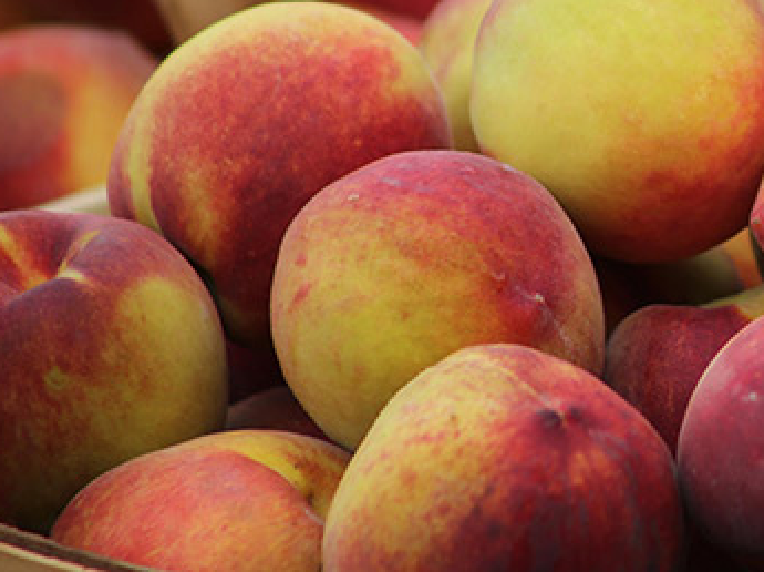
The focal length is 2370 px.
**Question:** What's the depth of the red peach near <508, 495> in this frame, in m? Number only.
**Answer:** 0.44

